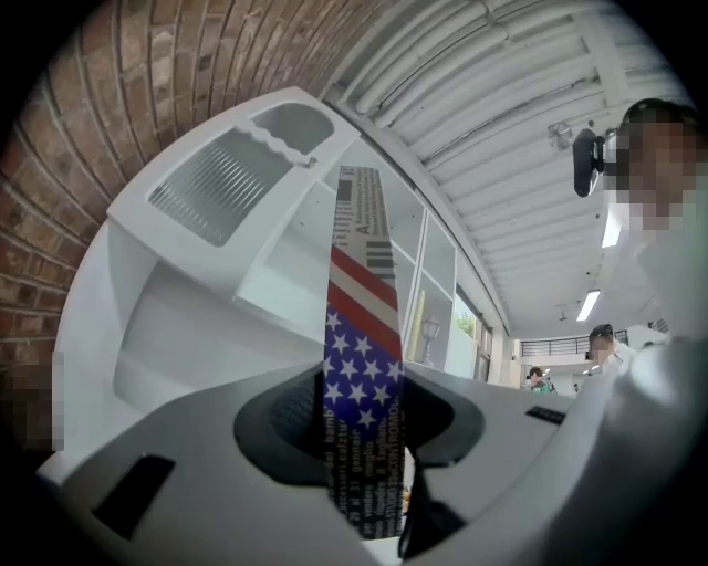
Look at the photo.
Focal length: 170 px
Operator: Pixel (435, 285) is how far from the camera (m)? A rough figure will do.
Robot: 0.59 m
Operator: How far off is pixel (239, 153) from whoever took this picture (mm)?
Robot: 259 mm
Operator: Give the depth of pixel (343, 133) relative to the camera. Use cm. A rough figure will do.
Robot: 42 cm
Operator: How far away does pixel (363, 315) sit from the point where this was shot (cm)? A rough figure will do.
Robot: 9 cm
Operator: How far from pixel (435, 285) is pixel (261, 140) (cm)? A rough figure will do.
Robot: 68 cm
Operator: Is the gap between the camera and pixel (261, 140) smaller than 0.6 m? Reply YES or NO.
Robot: YES
